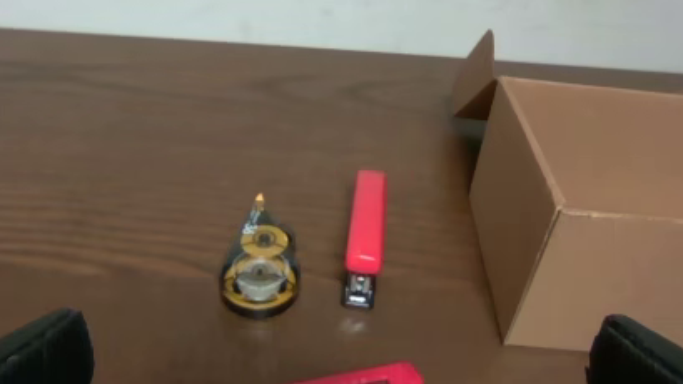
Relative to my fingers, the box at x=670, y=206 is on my right.
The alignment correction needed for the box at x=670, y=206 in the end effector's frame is 0.25 metres to the right and 0.14 metres down.
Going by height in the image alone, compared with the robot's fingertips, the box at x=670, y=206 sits higher.
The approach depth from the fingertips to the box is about 0.27 metres.
